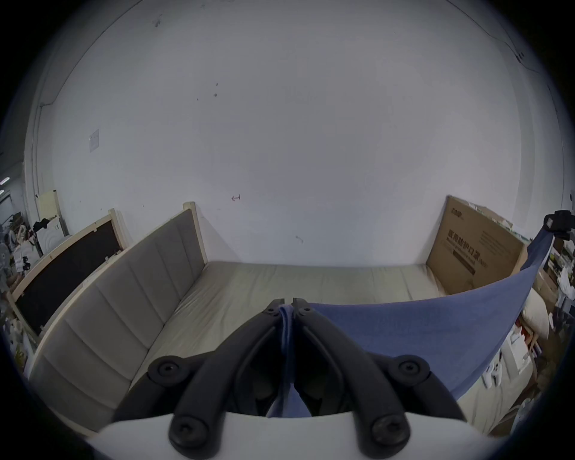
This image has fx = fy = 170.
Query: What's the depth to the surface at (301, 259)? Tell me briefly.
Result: The depth is 97.4cm.
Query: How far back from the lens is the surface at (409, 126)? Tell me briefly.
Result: I'd estimate 60.5cm.
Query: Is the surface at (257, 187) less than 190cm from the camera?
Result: yes
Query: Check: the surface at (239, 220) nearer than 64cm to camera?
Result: no
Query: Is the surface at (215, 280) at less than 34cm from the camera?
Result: no
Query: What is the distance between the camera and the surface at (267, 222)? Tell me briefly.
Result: I'd estimate 88.9cm.
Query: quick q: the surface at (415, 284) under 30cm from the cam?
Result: no
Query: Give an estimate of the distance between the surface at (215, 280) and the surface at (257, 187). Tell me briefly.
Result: 53.7cm
